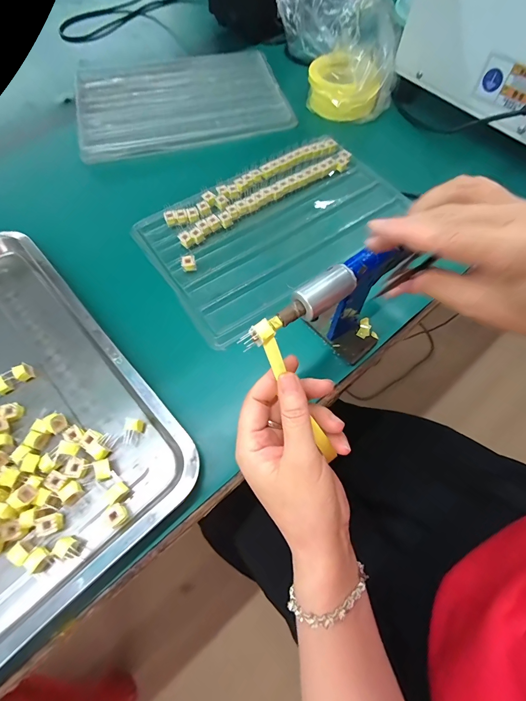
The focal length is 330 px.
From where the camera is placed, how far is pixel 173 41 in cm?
66.2

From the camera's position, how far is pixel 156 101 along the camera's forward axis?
52.0cm

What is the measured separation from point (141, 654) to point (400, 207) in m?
1.09

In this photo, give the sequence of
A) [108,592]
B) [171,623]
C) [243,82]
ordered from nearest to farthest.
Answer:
[108,592] → [243,82] → [171,623]

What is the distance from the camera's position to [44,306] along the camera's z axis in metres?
0.37

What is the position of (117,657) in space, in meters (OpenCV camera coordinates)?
(-0.335, 0.709, 0.760)

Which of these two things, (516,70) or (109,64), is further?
(109,64)

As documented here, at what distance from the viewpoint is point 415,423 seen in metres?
0.50

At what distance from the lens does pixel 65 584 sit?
0.803 ft

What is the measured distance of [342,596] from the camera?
0.726 ft

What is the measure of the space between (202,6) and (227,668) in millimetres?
1592

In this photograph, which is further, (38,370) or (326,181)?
(326,181)

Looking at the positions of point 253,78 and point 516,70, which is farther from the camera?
point 253,78

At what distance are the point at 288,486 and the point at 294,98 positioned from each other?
0.69m

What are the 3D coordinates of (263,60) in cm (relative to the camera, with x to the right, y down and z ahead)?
(0.0, -49.0, 55.7)

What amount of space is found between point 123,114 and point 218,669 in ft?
4.27

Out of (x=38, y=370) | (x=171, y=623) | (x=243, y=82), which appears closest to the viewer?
(x=38, y=370)

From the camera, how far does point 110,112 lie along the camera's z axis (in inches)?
19.82

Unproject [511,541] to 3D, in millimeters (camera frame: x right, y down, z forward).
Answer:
(197, 152, 262)

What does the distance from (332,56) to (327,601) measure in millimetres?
708

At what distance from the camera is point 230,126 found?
508mm

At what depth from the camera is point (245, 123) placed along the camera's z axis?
1.675ft

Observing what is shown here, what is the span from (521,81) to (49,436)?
0.67 meters
